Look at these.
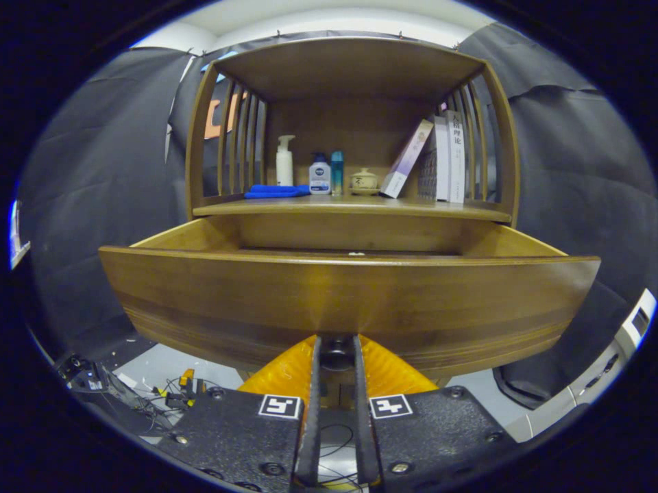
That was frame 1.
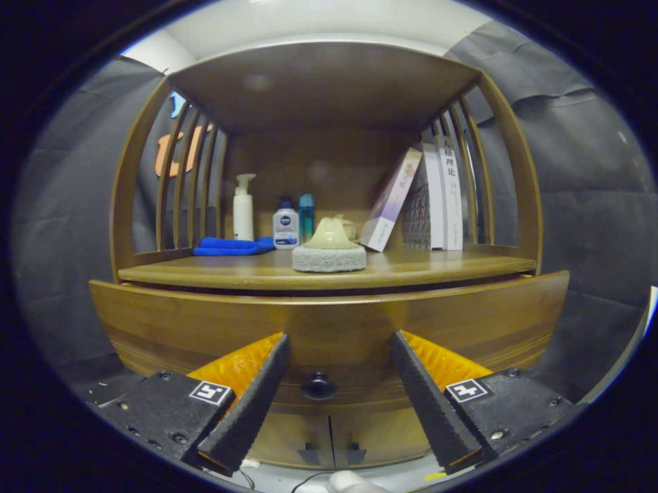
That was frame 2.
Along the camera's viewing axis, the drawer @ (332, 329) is 6 in out.
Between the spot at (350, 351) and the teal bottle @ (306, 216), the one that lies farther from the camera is the teal bottle @ (306, 216).
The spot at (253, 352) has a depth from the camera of 5 in.
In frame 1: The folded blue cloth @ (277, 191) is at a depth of 20 in.
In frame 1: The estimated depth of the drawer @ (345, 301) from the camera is 5 in.
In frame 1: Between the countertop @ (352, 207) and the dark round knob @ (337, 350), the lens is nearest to the dark round knob.
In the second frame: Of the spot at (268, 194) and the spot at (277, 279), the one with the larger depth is the spot at (268, 194).
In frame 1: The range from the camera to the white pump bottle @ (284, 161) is 21 in.
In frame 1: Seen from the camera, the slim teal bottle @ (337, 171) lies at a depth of 23 in.
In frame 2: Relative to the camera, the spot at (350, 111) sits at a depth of 17 in.
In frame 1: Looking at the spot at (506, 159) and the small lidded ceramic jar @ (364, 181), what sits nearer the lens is the spot at (506, 159).
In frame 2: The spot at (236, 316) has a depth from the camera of 6 in.
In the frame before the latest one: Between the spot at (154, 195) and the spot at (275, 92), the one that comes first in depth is the spot at (275, 92).
